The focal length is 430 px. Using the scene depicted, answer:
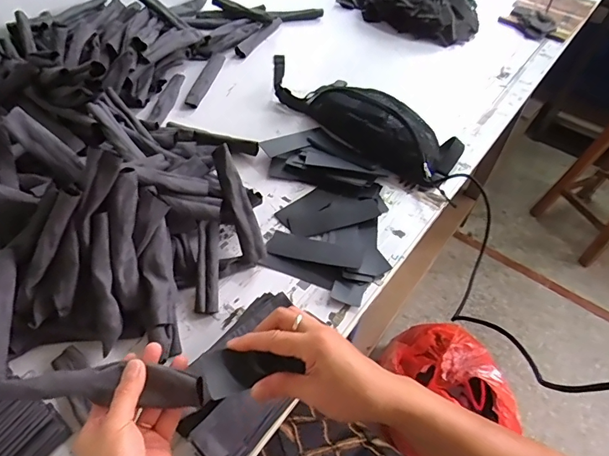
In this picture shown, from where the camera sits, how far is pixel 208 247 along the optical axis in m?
0.64

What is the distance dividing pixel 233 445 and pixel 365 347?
80.4 centimetres

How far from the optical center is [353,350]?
38.7cm

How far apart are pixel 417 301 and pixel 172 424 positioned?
4.464 feet

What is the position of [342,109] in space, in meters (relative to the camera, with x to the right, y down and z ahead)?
(0.073, -0.233, 0.845)

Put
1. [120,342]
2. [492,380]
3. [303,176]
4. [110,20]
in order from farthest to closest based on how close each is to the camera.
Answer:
[492,380], [110,20], [303,176], [120,342]

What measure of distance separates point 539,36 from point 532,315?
90.6 cm

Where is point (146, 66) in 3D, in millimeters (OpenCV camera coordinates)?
(-332, -339, 889)

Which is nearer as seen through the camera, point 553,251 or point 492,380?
point 492,380

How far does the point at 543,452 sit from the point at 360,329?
85.0cm

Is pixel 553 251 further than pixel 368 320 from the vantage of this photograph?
Yes

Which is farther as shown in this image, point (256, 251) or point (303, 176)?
point (303, 176)

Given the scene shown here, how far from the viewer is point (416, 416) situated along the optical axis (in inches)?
14.51

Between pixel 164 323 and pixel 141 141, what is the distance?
1.002 ft

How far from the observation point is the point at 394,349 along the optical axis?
1.22m

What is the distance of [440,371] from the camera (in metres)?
1.11

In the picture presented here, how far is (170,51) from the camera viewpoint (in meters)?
0.91

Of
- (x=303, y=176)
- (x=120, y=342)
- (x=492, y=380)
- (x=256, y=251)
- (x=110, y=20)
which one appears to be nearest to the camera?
(x=120, y=342)

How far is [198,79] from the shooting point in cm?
95.4

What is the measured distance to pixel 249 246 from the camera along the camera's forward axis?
0.65 meters

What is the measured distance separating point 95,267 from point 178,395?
0.23m

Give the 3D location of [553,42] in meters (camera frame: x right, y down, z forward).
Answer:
(0.655, -0.490, 1.136)

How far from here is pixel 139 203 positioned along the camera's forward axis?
0.56 m
